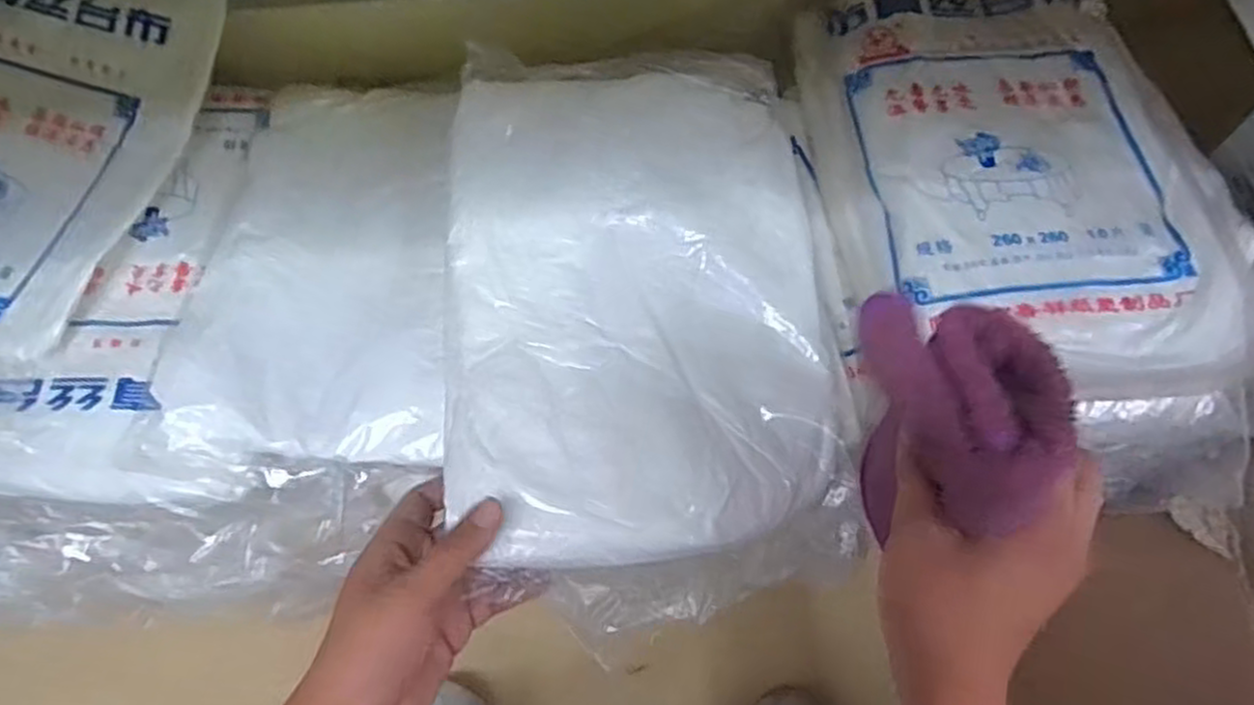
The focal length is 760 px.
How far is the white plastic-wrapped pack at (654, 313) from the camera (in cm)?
48.8
